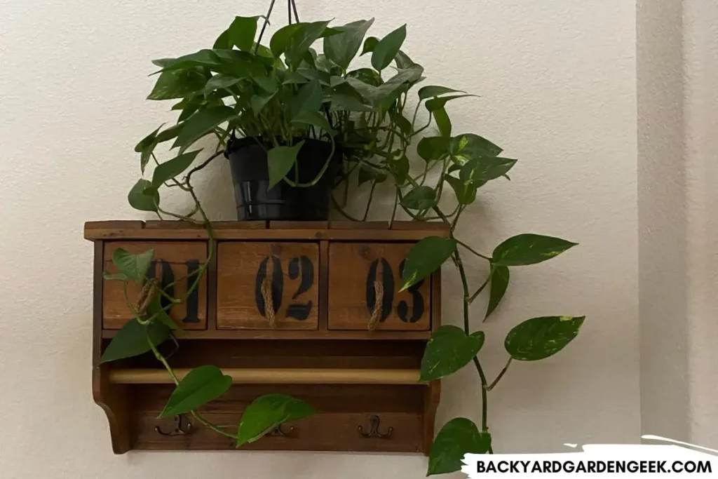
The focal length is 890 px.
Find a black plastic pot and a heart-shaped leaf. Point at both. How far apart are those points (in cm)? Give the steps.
Black plastic pot: at (282, 191), depth ≈ 107.4 cm
Heart-shaped leaf: at (529, 250), depth ≈ 106.6 cm
Offset across the image ≈ 30.5 cm
Depth offset = 107.4 - 106.6 = 0.8 cm
Straight-line distance = √(offset across the image² + depth offset²) = √(30.5² + 0.8²) = 30.5 cm
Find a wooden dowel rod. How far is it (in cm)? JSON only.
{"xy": [278, 376], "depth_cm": 106.7}
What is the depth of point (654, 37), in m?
1.174
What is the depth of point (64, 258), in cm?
122.4
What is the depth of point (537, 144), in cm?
122.6
